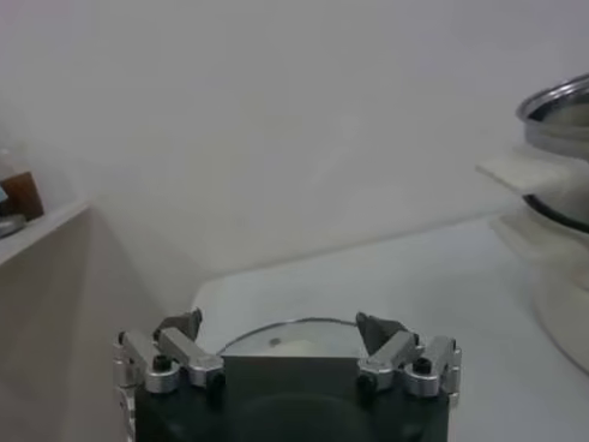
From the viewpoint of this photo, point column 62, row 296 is 0.787 m away.
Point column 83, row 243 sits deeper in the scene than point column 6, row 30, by 0.131 m.
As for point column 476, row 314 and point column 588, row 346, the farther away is point column 476, row 314.
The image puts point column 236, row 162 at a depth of 0.663 m.
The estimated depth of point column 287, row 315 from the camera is 0.547 m.
